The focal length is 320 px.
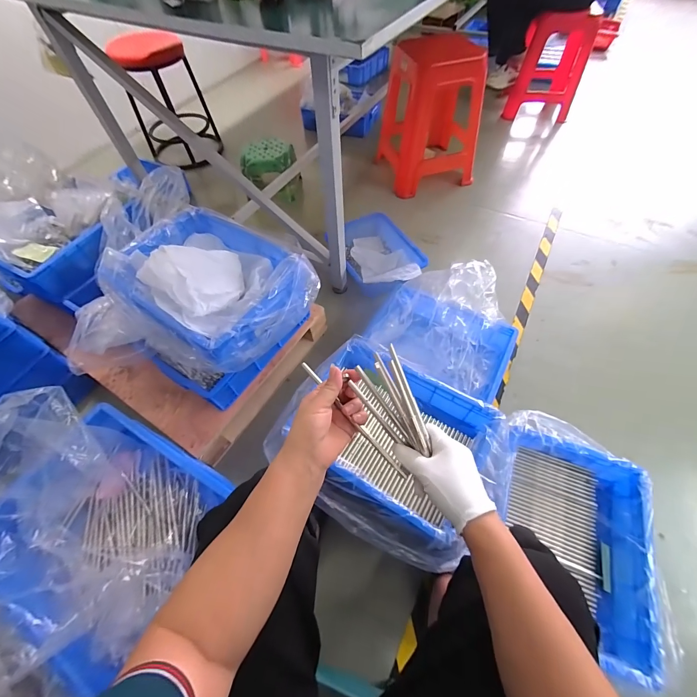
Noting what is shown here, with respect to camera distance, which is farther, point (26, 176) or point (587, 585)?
point (26, 176)

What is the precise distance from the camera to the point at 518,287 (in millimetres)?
1211

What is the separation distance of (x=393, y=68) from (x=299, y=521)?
1.768 meters

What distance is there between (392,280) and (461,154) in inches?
33.31

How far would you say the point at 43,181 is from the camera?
3.394 ft

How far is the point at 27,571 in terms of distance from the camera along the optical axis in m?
0.512

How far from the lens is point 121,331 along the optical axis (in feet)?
2.608

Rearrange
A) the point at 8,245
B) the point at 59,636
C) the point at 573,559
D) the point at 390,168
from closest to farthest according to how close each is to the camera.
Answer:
the point at 59,636, the point at 573,559, the point at 8,245, the point at 390,168

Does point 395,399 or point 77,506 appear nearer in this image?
point 395,399

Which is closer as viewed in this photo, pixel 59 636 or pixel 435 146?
pixel 59 636

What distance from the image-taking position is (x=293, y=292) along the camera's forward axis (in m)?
0.758

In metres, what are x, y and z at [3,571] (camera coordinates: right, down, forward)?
(-0.527, 0.341, 0.491)

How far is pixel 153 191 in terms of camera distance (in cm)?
100.0

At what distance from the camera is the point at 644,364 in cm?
93.6

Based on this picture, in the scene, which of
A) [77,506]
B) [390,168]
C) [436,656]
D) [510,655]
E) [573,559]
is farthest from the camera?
[390,168]

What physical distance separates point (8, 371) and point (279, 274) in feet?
2.427

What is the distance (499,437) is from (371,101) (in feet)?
6.121

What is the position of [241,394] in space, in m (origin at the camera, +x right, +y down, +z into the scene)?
(-0.295, 0.127, 0.886)

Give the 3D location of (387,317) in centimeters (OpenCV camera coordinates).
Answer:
(12.7, -10.0, 104.4)

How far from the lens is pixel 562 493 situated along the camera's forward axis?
79.4 cm

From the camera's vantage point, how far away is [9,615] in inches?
19.07

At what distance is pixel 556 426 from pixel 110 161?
2339 millimetres

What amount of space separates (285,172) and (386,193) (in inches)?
20.24
